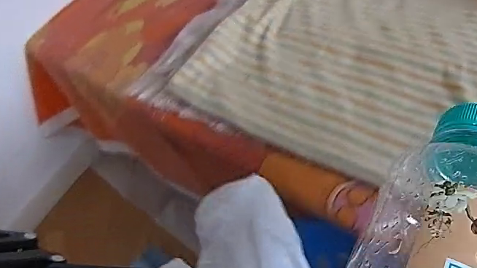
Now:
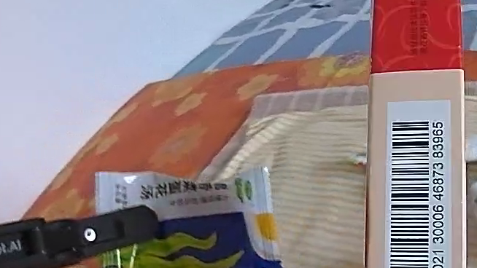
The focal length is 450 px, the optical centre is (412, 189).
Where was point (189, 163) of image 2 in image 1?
out of view
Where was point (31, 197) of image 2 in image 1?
out of view
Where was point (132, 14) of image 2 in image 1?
out of view
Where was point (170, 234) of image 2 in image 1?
moved
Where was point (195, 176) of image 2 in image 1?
out of view
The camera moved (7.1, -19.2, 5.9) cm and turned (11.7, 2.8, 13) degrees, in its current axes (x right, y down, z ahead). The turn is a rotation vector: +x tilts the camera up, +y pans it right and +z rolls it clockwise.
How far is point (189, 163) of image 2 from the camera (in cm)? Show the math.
Same point in image 1: out of view, so can't triangulate
Estimated depth ≈ 54.3 cm
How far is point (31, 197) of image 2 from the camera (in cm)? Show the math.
Same point in image 1: out of view, so can't triangulate
Estimated depth ≈ 65.1 cm
